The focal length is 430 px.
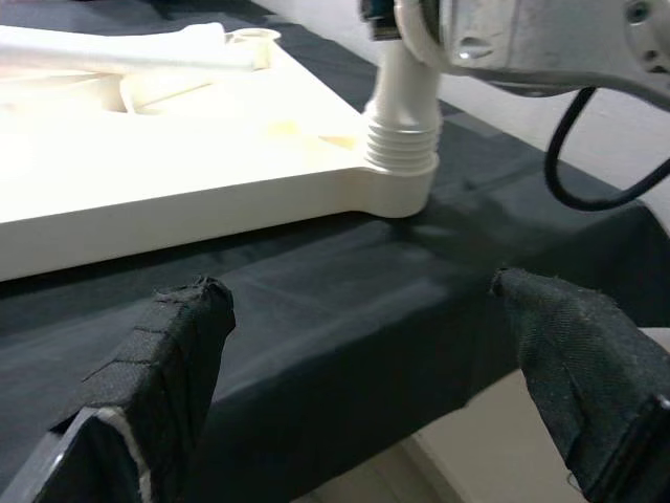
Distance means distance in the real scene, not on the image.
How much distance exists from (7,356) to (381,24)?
23.8 centimetres

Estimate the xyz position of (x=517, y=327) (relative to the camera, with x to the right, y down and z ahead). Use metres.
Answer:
(0.040, 0.016, 0.094)

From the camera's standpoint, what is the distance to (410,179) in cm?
27.8

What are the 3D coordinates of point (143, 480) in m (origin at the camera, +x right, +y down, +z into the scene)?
(-0.030, 0.035, 0.065)

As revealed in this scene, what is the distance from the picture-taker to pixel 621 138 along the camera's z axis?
365mm

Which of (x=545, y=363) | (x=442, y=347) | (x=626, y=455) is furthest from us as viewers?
(x=442, y=347)

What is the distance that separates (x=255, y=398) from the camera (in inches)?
7.68

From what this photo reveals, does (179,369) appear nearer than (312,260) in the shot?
Yes

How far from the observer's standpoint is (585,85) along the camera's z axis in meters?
0.16

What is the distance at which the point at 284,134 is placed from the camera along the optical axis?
1.088 feet

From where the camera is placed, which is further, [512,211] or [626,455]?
[512,211]

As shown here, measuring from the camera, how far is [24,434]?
163mm

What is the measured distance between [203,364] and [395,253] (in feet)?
0.62

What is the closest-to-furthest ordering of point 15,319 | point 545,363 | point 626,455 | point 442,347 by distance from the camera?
point 626,455, point 545,363, point 15,319, point 442,347

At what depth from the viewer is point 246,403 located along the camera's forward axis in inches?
7.61

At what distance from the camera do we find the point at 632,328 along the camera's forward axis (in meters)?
0.07

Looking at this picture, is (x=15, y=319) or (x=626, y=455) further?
(x=15, y=319)

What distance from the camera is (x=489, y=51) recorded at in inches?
6.52

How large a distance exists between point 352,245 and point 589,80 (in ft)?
0.49

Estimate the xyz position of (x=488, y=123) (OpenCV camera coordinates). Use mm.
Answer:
(168, -147, 466)

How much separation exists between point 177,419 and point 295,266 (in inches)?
6.85

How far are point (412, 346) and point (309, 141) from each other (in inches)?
6.75

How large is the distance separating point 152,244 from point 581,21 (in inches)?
9.36
